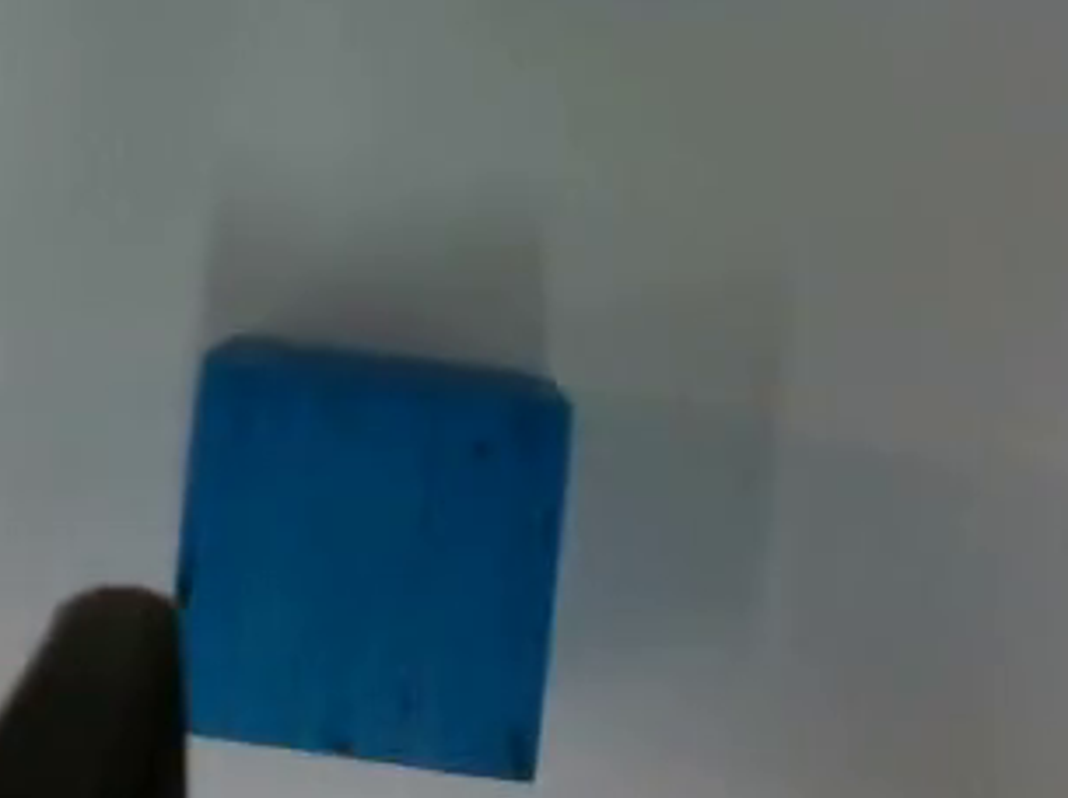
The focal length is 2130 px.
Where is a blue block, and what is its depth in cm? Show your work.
Pixel: (372, 509)
Edges: (182, 537), (554, 576)
Size in the image = √((554 − 182)² + (576 − 537)²) = 374 px
Real size ≈ 4.8 cm
Depth = focal length × real size ÷ size in the image = 2130 × 4.8 ÷ 374 = 27.3 cm
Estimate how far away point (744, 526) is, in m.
0.322
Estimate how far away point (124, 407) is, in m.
0.328
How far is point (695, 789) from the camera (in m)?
0.321
